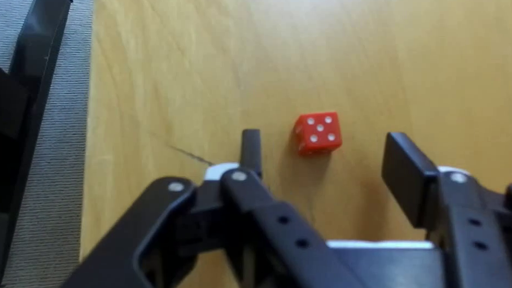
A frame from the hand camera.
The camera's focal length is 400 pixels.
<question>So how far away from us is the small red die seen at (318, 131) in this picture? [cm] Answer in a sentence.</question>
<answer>The z-distance from the camera to the small red die seen at (318, 131) is 17.0 cm.</answer>
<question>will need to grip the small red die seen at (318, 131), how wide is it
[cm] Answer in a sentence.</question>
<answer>The width across the small red die seen at (318, 131) works out to 1.8 cm.</answer>
